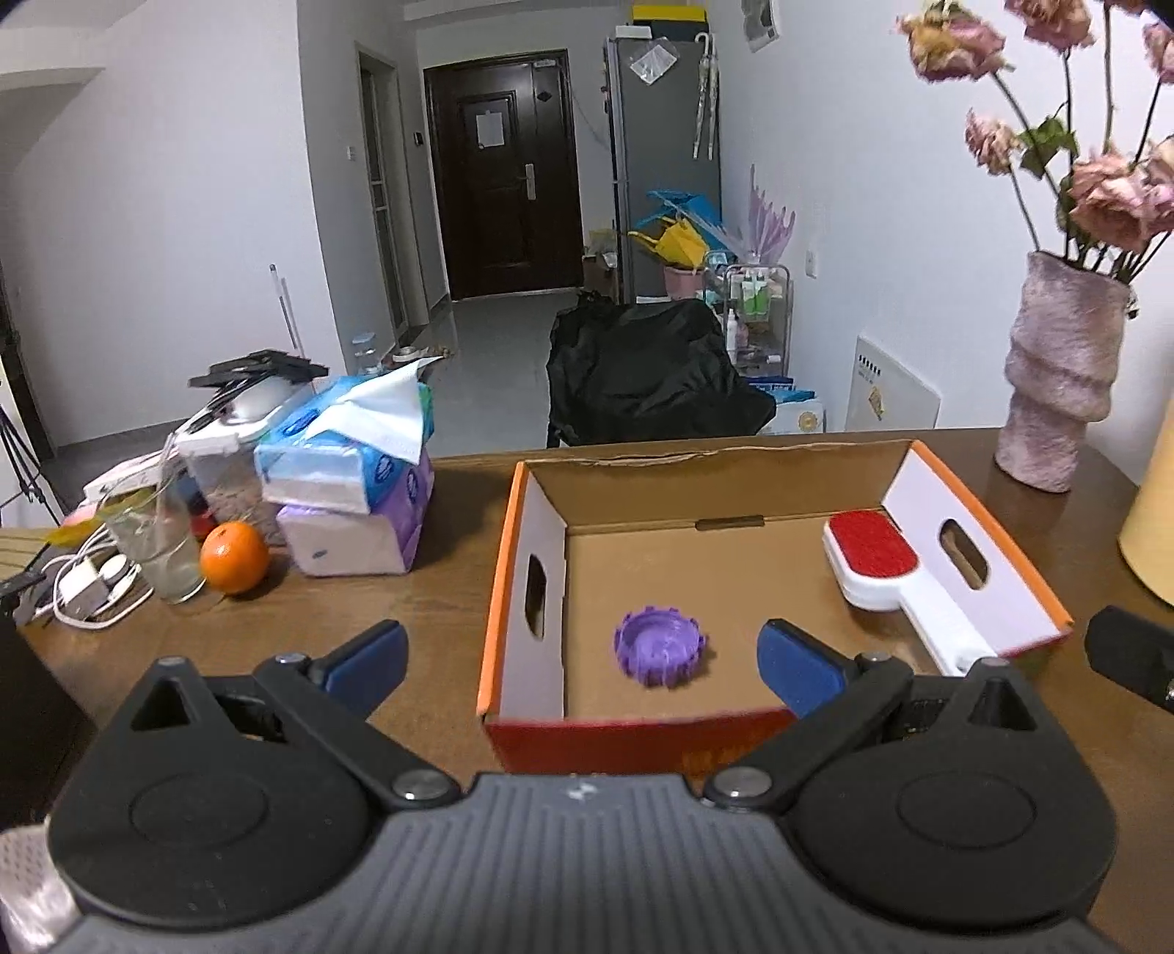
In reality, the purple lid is 5.4 centimeters wide.
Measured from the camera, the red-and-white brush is 29.8 centimeters away.
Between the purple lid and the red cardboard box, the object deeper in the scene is the red cardboard box.
